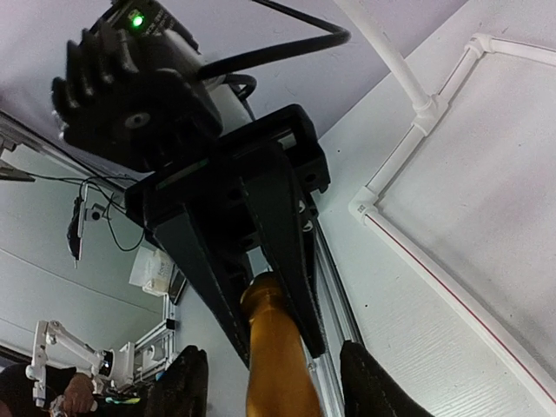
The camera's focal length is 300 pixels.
Query: Using the camera on my hand, how far up or down is the white tube at pixel (512, 354) from where I point in mm? Leave out the unit. Count up as positive.
Result: -144
Query: State the lateral offset of the white tube at pixel (512, 354) with respect to the gripper tips. Give it in mm. Leave out the unit. Count right as positive.
Result: +250
Query: How far ahead of your fingertips is the white tube at pixel (512, 354), counting only the way the gripper faces in mm? Leave out the unit.
Result: 65
